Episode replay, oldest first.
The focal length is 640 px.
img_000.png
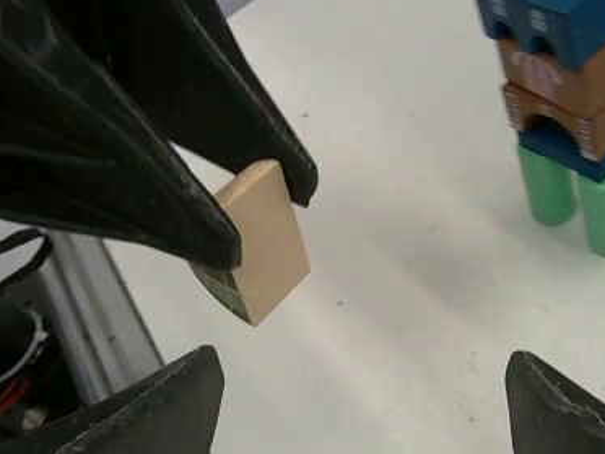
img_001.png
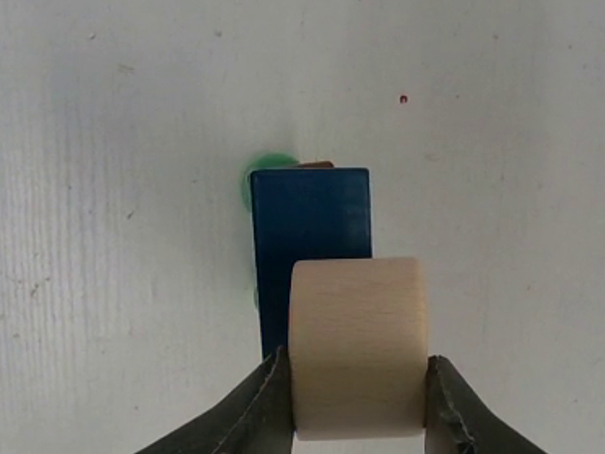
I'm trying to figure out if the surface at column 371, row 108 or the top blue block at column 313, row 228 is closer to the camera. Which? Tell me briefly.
The top blue block at column 313, row 228 sits closer.
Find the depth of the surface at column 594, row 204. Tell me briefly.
Somewhere near 13.5in.
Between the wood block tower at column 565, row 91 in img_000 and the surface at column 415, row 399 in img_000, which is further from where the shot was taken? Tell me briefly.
The surface at column 415, row 399 in img_000 sits farther back.
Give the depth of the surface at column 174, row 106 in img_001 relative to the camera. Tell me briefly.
12.5in or so.
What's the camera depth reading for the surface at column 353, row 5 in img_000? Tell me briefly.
The camera is 26.5in from the surface at column 353, row 5 in img_000.
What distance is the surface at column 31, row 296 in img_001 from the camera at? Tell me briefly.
I'd say 12.5in.
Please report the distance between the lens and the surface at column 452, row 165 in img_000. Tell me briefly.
18.2in, roughly.
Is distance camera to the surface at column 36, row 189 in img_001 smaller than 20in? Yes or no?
yes
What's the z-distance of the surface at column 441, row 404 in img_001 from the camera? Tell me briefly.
It's roughly 4.2in from the lens.
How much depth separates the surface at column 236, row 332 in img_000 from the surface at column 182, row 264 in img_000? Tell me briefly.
Around 2.9in, I think.
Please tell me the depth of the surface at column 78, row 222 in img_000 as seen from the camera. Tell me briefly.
Around 7.5in.
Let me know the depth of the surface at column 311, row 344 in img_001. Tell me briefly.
5.3in from the camera.
